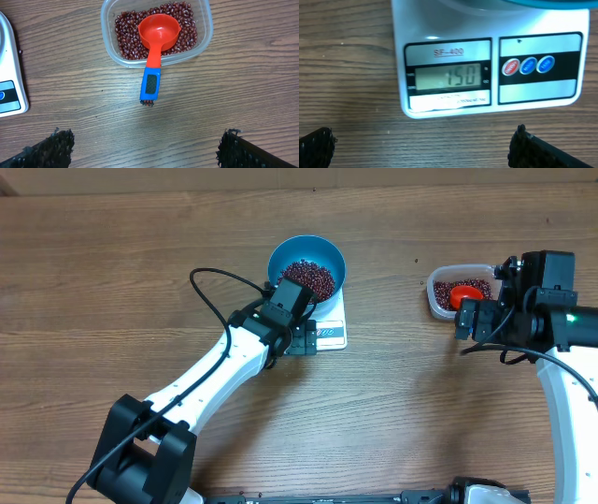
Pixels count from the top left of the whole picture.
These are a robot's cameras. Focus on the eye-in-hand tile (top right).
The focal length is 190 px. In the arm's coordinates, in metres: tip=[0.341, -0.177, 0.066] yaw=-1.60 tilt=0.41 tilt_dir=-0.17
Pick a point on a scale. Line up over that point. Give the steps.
Scale: at (412, 21)
Spot straight below the gripper: (420, 110)
Error right in the picture ≈ -0.006 m
Error up in the picture ≈ 0.070 m
Picture right, in the arm's axes = (cos(yaw), sin(yaw)) = (cos(-1.60), sin(-1.60)) = (-0.029, -1.000)
Picture up, in the arm's axes = (-sin(yaw), cos(yaw)) = (1.000, -0.029)
Move = error right × picture right + error up × picture up = -0.006 × (-0.029, -1.000) + 0.070 × (1.000, -0.029) = (0.070, 0.004) m
New position = tip + move = (0.341, -0.177) + (0.070, 0.004) = (0.411, -0.173) m
Distance to move = √(0.070² + 0.004²) = 0.070 m
Lined up already (within 0.02 m)? 0.070 ≥ 0.02, so no
